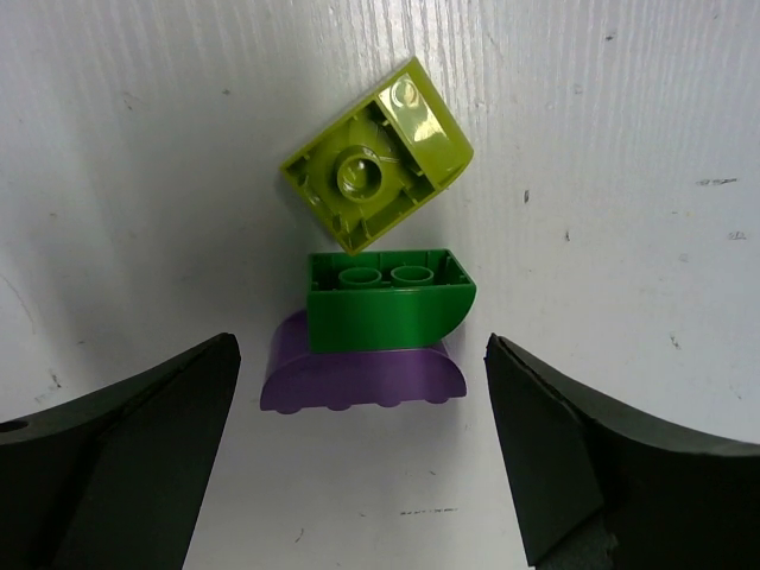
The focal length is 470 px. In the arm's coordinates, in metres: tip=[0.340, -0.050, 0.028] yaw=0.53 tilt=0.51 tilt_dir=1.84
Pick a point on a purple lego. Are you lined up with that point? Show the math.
Purple lego: pixel (336, 380)
Going straight down, the gripper lands at: (360, 343)
Offset right in the image: about -0.009 m
Offset up in the image: about -0.004 m
Image right, in the arm's axes = (cos(yaw), sin(yaw)) = (cos(0.53), sin(0.53)) = (0.863, 0.506)
Image up, in the arm's axes = (-sin(yaw), cos(yaw)) = (-0.506, 0.863)
Move = offset right * image right + offset up * image up = -0.009 * (0.863, 0.506) + (-0.004) * (-0.506, 0.863) = (-0.006, -0.008) m
New position = tip + move = (0.340, -0.050) + (-0.006, -0.008) = (0.334, -0.058) m
Distance to move = sqrt((-0.006)^2 + (-0.008)^2) = 0.010 m
Lined up (within 0.02 m)? 0.010 < 0.02, so yes
